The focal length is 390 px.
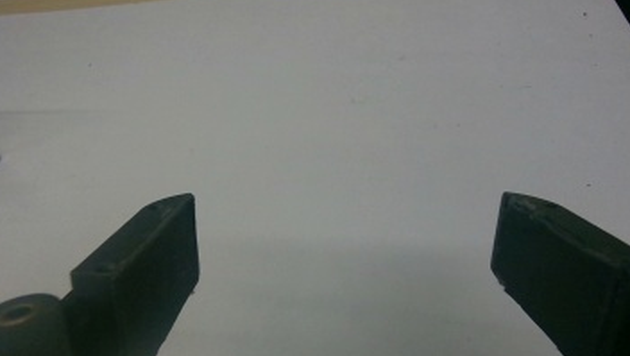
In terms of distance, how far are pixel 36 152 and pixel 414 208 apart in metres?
0.24

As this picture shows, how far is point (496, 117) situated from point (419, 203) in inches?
2.81

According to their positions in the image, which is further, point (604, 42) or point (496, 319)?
point (604, 42)

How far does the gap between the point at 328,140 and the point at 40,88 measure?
9.94 inches

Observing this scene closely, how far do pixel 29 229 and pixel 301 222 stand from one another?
0.505 ft

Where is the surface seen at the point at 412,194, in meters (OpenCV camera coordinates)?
(0.047, 0.008, 0.187)

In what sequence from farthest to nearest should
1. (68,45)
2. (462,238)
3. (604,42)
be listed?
(68,45), (604,42), (462,238)

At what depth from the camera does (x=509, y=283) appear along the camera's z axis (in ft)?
0.30

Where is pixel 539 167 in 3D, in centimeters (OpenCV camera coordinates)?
(10.7, -0.5, 18.6)

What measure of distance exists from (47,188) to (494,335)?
249 millimetres

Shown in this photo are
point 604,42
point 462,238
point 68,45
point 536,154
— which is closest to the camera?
point 462,238

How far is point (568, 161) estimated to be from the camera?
18.5 cm

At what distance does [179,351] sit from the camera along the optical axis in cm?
15.3

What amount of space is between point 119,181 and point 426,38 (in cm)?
21.8

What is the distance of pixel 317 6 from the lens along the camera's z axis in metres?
0.32

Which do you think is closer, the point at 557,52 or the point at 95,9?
the point at 557,52

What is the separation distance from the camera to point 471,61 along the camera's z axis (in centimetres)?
24.4

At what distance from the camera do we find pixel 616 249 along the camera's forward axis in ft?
0.22

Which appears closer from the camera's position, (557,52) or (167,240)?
(167,240)

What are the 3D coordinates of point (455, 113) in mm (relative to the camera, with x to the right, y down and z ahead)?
(78, -36, 217)

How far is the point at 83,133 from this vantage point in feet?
0.85

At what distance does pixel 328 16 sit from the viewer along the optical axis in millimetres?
306

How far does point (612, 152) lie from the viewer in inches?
7.28
